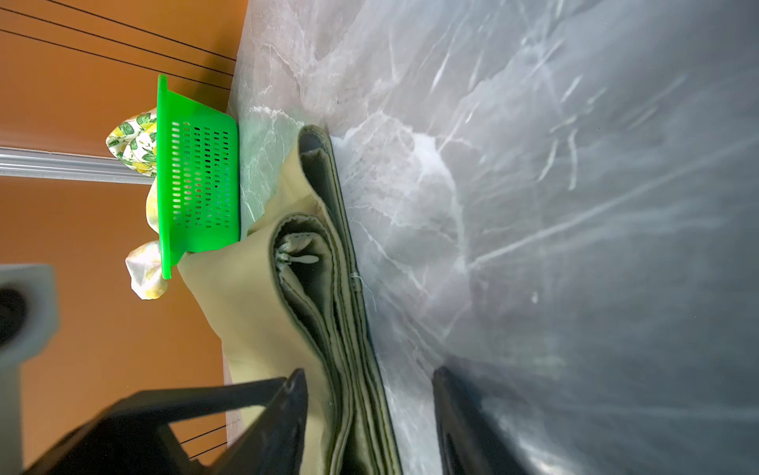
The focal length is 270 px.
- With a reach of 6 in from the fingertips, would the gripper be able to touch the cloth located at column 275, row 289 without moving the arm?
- yes
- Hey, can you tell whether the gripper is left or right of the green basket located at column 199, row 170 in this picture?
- right
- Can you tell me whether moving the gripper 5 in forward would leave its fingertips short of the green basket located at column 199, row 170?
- yes
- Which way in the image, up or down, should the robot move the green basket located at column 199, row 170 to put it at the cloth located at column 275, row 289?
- down
